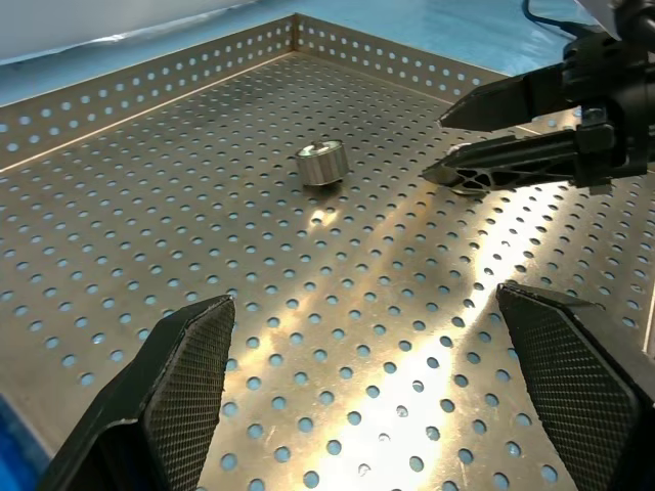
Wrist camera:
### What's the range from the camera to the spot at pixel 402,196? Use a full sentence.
The spot at pixel 402,196 lies at roughly 289 millimetres from the camera.

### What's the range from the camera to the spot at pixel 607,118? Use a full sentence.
The spot at pixel 607,118 lies at roughly 176 millimetres from the camera.

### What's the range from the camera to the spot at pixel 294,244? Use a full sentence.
The spot at pixel 294,244 lies at roughly 251 millimetres from the camera.

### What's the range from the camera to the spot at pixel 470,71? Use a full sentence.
The spot at pixel 470,71 lies at roughly 365 millimetres from the camera.

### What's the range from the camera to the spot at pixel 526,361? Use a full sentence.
The spot at pixel 526,361 lies at roughly 92 millimetres from the camera.

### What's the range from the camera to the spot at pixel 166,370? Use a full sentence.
The spot at pixel 166,370 lies at roughly 67 millimetres from the camera.

